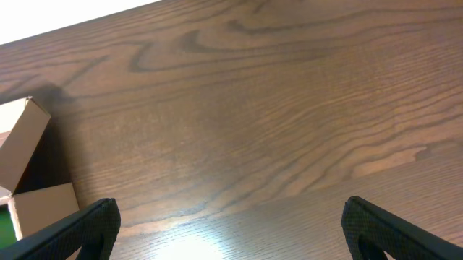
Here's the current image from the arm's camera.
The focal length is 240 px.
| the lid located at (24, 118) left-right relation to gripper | left |
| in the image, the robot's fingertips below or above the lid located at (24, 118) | below |
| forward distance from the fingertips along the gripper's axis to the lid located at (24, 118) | 213 mm |
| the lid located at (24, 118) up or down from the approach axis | down |
